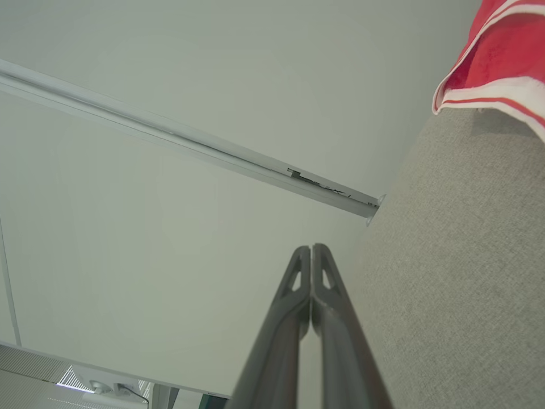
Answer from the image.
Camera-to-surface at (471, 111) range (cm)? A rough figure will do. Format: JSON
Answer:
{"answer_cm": 27}
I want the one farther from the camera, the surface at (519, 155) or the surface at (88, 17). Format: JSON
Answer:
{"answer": "surface at (88, 17)"}
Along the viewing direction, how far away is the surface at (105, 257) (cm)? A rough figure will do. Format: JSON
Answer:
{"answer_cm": 93}
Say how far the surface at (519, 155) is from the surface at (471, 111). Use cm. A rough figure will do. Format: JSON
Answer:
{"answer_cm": 10}
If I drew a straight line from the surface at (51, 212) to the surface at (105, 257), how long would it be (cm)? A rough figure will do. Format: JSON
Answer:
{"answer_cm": 19}
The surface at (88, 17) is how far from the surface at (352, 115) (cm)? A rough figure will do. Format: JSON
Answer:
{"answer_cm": 61}
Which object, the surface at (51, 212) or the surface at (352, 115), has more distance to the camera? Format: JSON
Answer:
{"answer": "surface at (51, 212)"}
